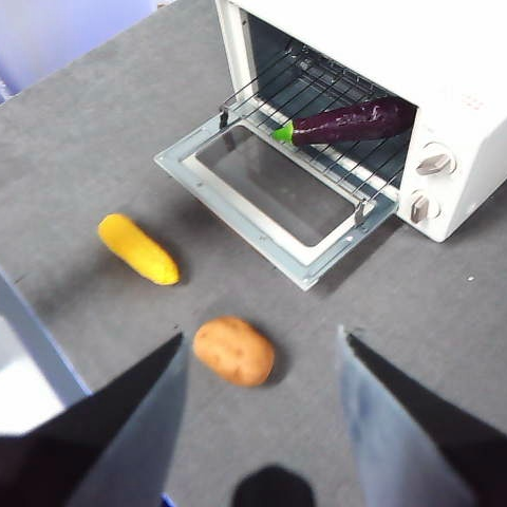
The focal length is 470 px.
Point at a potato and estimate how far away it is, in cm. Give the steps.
Position in the image: (229, 345)
Endpoints: (203, 325), (268, 376)
Span in pixels = √((268 − 203)² + (376 − 325)²) = 83 px
Physical span ≈ 8.7 cm
Distance = focal length × physical span / span in pixels = 470 × 8.7 / 83 = 49.3 cm
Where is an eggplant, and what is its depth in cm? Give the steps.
Position in the image: (379, 118)
Endpoints: (340, 108), (348, 140)
Span in pixels = √((348 − 340)² + (140 − 108)²) = 33 px
Physical span ≈ 3.7 cm
Distance = focal length × physical span / span in pixels = 470 × 3.7 / 33 = 52.7 cm
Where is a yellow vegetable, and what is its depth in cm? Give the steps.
Position in the image: (126, 240)
Endpoints: (128, 264), (150, 239)
Span in pixels = √((150 − 128)² + (264 − 239)²) = 33 px
Physical span ≈ 4.1 cm
Distance = focal length × physical span / span in pixels = 470 × 4.1 / 33 = 58.4 cm
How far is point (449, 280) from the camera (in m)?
0.562
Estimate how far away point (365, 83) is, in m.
0.680
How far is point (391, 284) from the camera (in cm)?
56.6
